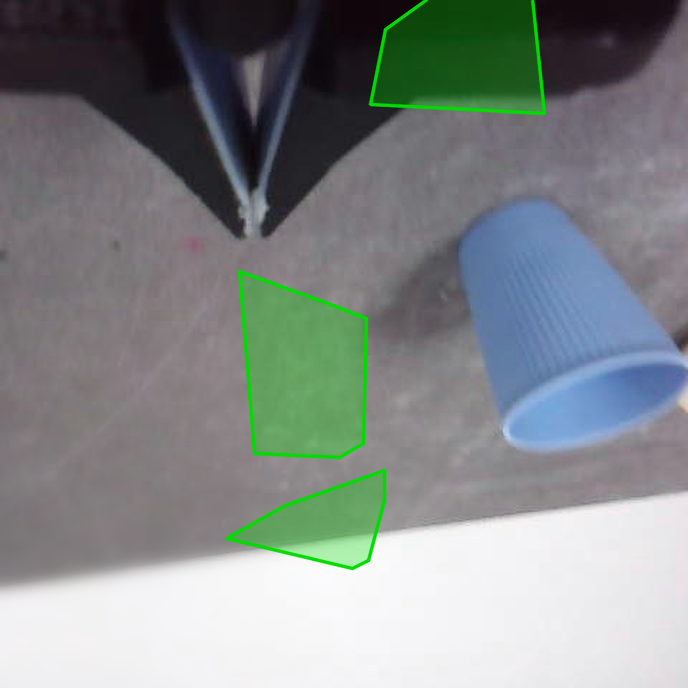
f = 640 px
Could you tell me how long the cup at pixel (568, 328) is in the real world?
11.8cm
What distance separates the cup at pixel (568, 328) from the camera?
25.7cm
